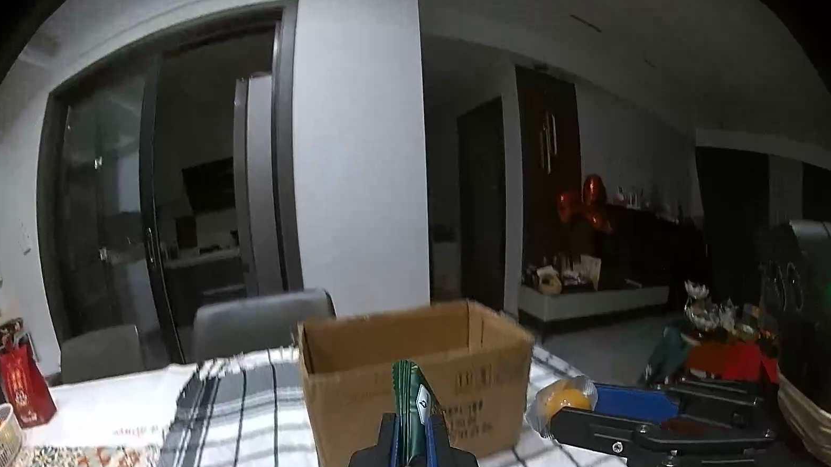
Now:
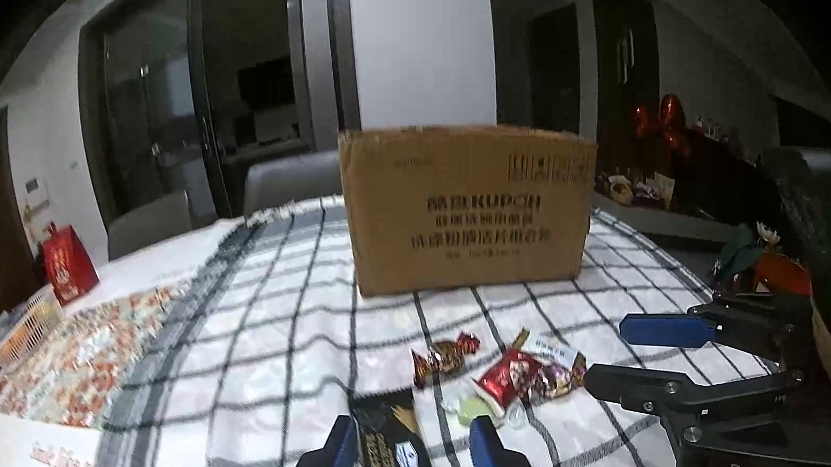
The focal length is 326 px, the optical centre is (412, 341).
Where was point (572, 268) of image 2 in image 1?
[512, 441]
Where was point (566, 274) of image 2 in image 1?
[507, 445]
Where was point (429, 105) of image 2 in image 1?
[364, 226]
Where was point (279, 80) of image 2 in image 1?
[221, 182]
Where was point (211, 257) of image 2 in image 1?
[172, 420]
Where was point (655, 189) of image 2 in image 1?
[583, 272]
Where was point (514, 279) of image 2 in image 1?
hidden
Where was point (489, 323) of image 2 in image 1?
out of view
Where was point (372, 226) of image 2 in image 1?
[337, 447]
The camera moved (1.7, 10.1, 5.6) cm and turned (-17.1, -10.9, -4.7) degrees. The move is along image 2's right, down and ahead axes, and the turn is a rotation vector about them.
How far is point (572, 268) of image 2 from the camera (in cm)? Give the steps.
Match in image 1: (512, 441)
Lens distortion: too large to triangulate
Estimated depth ≈ 30.6 cm
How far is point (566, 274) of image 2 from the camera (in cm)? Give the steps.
Match in image 1: (507, 445)
Lens distortion: too large to triangulate
Estimated depth ≈ 31.0 cm
